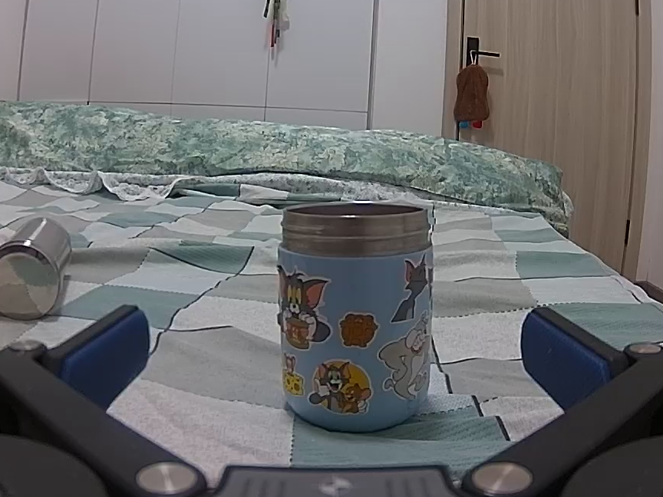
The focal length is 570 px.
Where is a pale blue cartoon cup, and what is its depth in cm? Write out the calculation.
Position in the image: (355, 271)
Endpoints: (278, 317), (430, 317)
Apparent size = 430 - 278 = 152 px
True size: about 7.5 cm
Distance from the camera = focal length * true size / apparent size = 570 * 7.5 / 152 = 28.1 cm
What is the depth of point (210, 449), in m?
0.222
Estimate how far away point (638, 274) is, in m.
2.206
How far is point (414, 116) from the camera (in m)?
2.266
